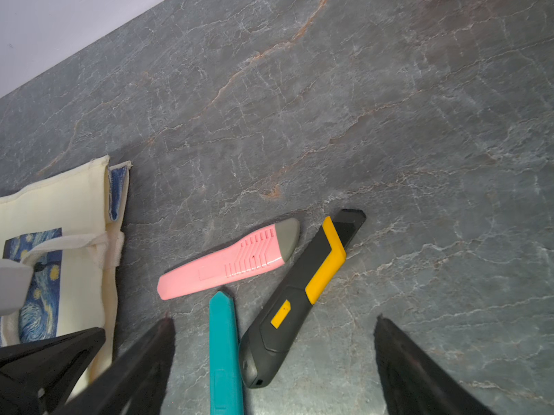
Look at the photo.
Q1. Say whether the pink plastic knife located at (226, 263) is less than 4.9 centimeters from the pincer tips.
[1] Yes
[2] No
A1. 2

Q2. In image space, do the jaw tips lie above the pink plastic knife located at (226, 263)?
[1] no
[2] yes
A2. 1

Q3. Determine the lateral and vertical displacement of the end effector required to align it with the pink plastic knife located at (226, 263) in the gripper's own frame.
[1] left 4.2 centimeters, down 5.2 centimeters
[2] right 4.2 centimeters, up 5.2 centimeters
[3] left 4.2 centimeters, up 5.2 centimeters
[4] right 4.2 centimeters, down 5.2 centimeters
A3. 1

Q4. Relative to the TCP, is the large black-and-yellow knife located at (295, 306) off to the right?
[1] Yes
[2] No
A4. 1

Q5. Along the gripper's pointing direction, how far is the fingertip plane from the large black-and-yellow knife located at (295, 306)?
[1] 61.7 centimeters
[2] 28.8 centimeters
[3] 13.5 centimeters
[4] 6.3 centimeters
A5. 4

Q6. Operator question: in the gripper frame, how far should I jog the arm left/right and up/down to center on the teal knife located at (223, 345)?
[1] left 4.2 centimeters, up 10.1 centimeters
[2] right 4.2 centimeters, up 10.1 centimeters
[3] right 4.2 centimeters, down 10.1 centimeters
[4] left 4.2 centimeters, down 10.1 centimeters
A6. 4

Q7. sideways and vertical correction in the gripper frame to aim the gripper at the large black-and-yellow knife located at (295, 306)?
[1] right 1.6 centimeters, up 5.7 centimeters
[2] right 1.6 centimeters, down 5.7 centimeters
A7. 2

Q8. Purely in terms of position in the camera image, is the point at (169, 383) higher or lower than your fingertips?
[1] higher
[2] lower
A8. 2

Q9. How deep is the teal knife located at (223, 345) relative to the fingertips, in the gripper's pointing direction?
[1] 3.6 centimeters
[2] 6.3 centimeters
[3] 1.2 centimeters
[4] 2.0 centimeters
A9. 2

